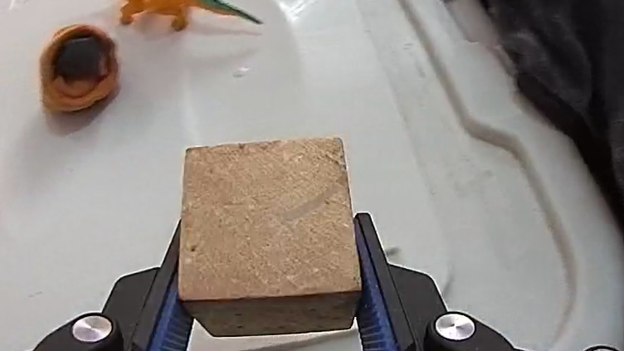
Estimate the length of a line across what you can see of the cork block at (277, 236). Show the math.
Actual size: about 3.4 cm
Edge pixels: (180, 241), (353, 233)
Apparent size = sqrt((353 - 180)^2 + (241 - 233)^2) = 173 px
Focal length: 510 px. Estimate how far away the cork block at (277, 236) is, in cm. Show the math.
Distance from the camera = focal length * actual size / apparent size = 510 * 3.4 / 173 = 10.0 cm
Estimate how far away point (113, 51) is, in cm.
29.5
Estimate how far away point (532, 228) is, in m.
0.204
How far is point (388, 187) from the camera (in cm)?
22.8
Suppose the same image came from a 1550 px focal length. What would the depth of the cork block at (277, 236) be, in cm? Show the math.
Distance from the camera = focal length * actual size / apparent size = 1550 * 3.4 / 173 = 30.5 cm
